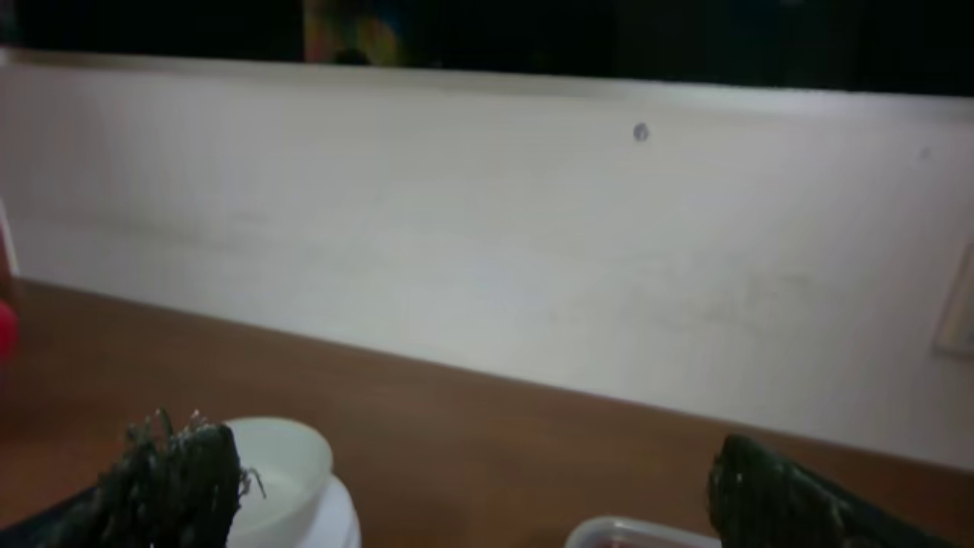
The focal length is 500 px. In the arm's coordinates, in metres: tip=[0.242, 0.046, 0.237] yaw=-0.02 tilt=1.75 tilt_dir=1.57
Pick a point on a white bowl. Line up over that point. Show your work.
White bowl: pixel (282, 448)
Where the gripper would land: below the image
Offset right in the image ≈ -0.142 m
Offset up in the image ≈ 0.249 m
Image right, in the arm's axes = (cos(yaw), sin(yaw)) = (cos(-0.02), sin(-0.02)) = (1.000, -0.020)
Image up, in the arm's axes = (-sin(yaw), cos(yaw)) = (0.020, 1.000)
Move = offset right × image right + offset up × image up = -0.142 × (1.000, -0.020) + 0.249 × (0.020, 1.000) = (-0.137, 0.252) m
Goal = tip + move = (0.242, 0.046) + (-0.137, 0.252) = (0.105, 0.298) m
Length of the move = √((-0.137)² + 0.252²) = 0.287 m
Lined up to begin with (within 0.02 m)? 0.287 ≥ 0.02, so no
